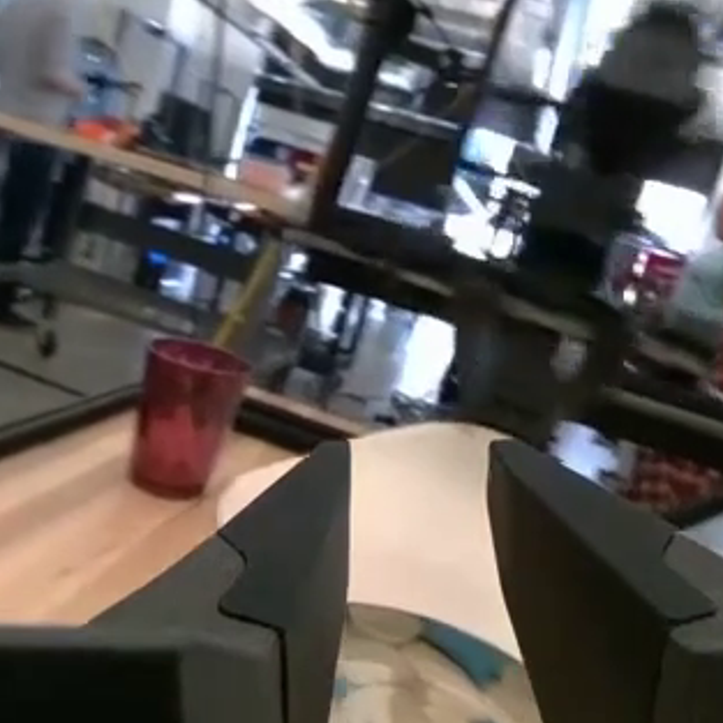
Q: I'm about to grab the red cup. How wide is it?
A: Roughly 73mm.
Q: farther from camera: the red cup or the plate?
A: The red cup, it's more distant.
Q: how long the red cup is?
A: That's around 128mm.
